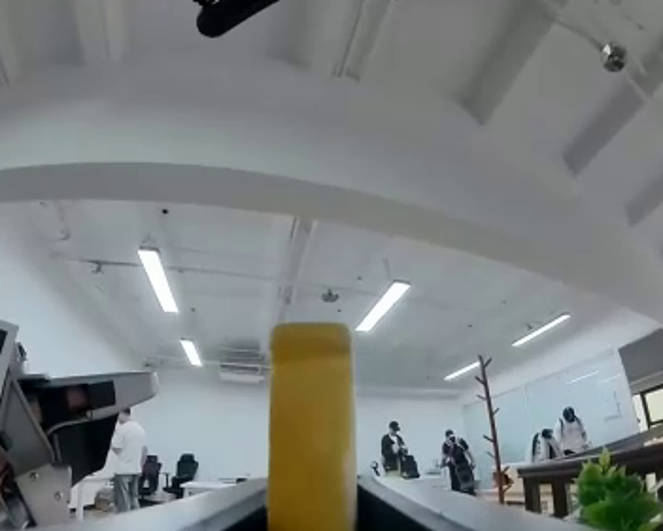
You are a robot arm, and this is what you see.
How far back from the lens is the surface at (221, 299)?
That's 4292 mm.
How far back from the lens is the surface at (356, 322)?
That's 5457 mm.
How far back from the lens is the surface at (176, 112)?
That's 1382 mm.
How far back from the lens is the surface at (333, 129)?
That's 1589 mm.
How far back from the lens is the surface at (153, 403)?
That's 5217 mm.
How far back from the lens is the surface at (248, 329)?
That's 5066 mm.
